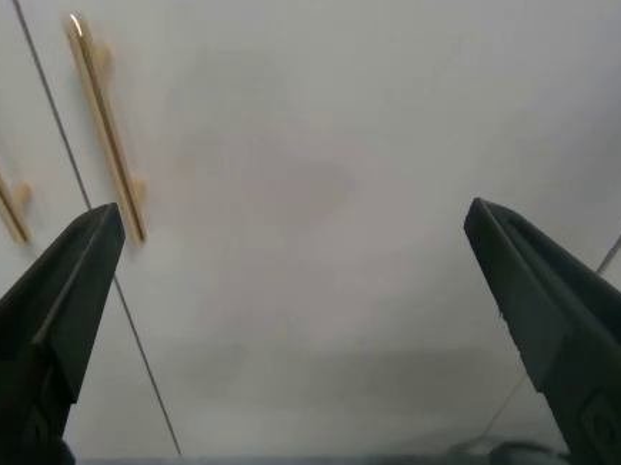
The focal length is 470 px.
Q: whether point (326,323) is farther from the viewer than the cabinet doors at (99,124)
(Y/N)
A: Y
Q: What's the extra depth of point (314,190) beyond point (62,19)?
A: Approximately 9.5 cm.
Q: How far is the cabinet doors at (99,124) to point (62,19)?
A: That's roughly 5.3 cm.
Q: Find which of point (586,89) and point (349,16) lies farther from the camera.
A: Point (586,89), it's more distant.
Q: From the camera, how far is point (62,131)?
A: The camera is 26.4 cm from point (62,131).
